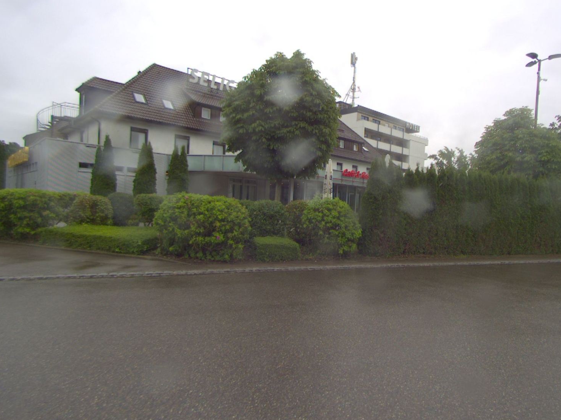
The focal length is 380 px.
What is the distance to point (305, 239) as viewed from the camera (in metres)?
11.4

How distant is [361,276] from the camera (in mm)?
11442

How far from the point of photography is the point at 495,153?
57.8ft

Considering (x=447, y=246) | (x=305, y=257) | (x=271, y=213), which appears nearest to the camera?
(x=305, y=257)

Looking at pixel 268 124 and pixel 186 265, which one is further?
pixel 268 124

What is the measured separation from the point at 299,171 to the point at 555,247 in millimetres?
10796

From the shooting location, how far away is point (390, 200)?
38.1 ft

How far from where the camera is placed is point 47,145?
64.2ft

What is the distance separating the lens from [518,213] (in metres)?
13.7

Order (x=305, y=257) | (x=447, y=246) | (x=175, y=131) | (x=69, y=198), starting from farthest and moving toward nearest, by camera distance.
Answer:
(x=175, y=131) → (x=69, y=198) → (x=447, y=246) → (x=305, y=257)

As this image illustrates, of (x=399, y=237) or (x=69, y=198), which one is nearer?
(x=399, y=237)

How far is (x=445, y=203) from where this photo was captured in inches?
490

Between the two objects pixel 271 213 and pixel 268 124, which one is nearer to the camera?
pixel 271 213

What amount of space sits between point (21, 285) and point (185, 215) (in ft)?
17.7

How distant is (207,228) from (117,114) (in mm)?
19006

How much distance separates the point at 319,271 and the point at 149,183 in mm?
12314

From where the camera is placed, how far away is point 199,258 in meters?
9.65

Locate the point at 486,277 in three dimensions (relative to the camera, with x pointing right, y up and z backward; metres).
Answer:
(7.39, -2.34, -12.98)

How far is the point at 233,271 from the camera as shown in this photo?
9.83 metres

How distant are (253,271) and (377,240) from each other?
4077mm

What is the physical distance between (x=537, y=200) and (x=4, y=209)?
59.2ft

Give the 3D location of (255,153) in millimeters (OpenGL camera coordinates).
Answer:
(-995, 2203, -15148)

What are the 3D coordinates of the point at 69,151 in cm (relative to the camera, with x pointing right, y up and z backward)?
(-1088, 294, -2024)
